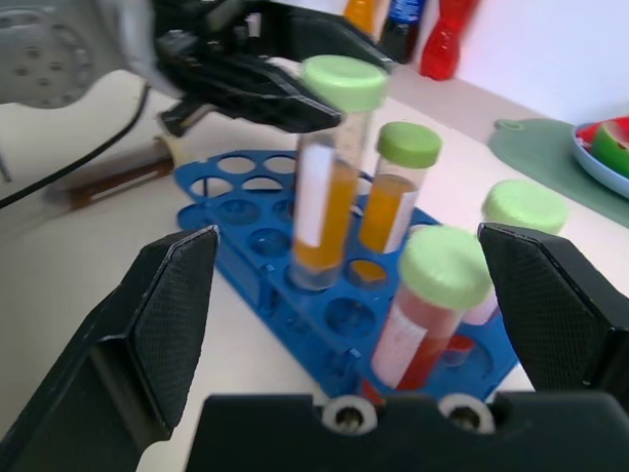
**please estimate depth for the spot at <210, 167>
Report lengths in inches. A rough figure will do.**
roughly 11 inches

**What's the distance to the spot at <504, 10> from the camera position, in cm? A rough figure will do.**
roughly 58 centimetres

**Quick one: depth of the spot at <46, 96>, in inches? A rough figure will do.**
roughly 9 inches

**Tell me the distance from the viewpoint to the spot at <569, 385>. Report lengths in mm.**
roughly 68 millimetres

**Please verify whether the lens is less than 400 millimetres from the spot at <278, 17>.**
yes

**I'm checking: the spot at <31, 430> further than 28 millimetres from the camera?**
yes

